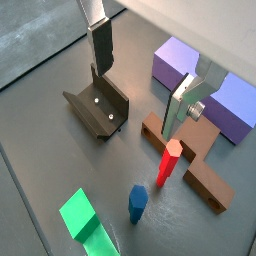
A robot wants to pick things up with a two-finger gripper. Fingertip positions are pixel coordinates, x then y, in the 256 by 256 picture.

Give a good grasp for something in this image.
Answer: [[121, 198], [153, 211]]

